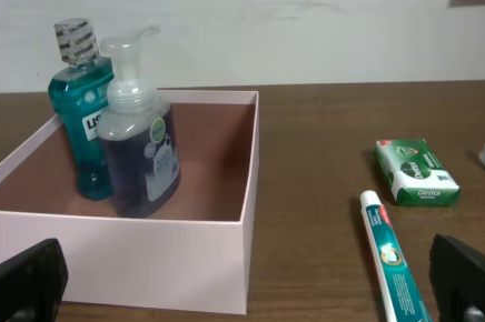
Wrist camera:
If the green packet at column 417, row 178 slid a bit rightward in the camera's view, would the room between it and the gripper become larger or smaller?
a. larger
b. smaller
a.

To grab the toothpaste tube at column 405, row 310, should the operator jog the gripper to the left or right, as seen in the camera image?
a. right
b. left
a.

Nudging the toothpaste tube sideways with fingers on its left side in the camera's view: away from the gripper or toward the gripper?
a. away from the gripper
b. toward the gripper
a.

